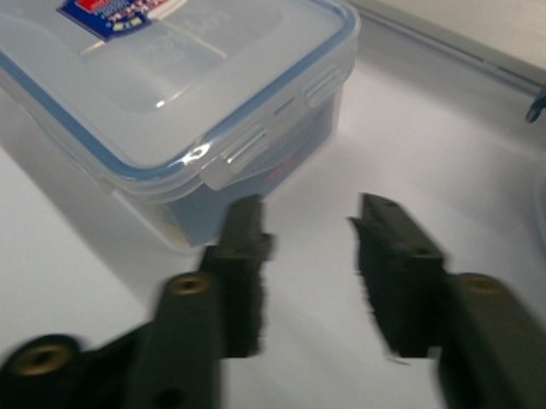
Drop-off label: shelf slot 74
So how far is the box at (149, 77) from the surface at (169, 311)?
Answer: That's roughly 11.0 cm.
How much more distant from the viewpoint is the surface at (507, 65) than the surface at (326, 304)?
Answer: Just about 5.6 cm.
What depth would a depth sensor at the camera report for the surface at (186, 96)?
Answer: Approximately 13.8 cm.
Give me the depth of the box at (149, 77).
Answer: About 14.4 cm.
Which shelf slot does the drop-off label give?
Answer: Shelf slot 74
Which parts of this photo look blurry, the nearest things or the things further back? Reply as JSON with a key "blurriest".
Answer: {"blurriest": "nearest things"}
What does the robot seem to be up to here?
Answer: The gripper is open close to a clear lidded container, perhaps about to handle it, though the exact task isn't clear.
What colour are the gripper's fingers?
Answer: The gripper's fingers are black.
